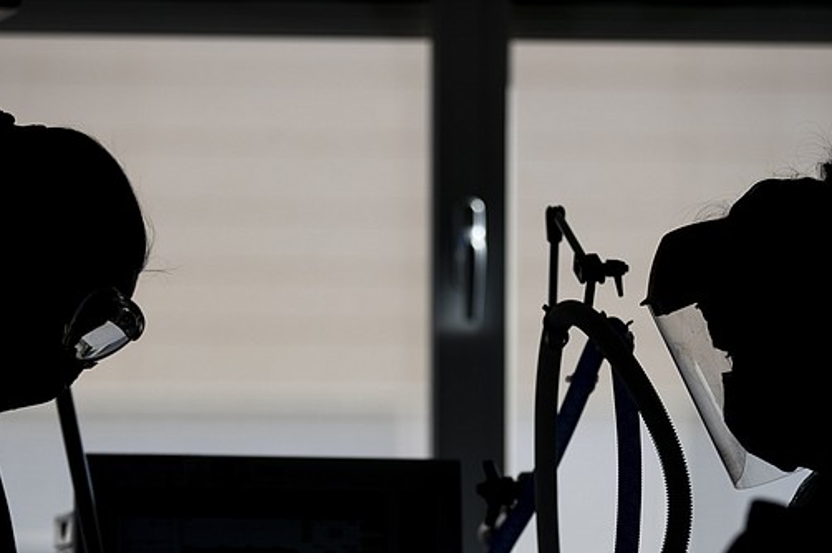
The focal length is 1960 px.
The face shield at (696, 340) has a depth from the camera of 1711 mm.
